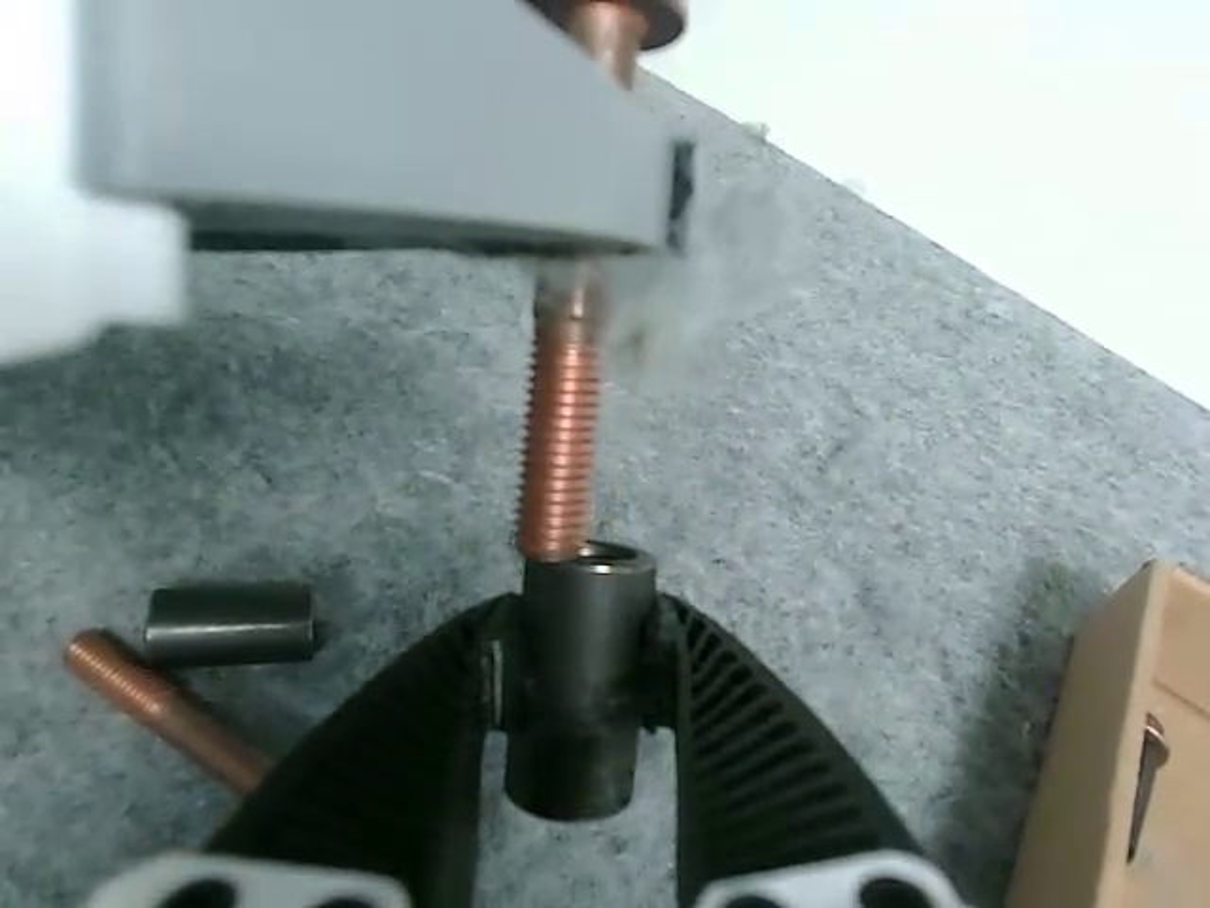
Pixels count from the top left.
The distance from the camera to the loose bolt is 179 mm.
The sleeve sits 189 mm from the camera.
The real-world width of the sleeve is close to 18 mm.
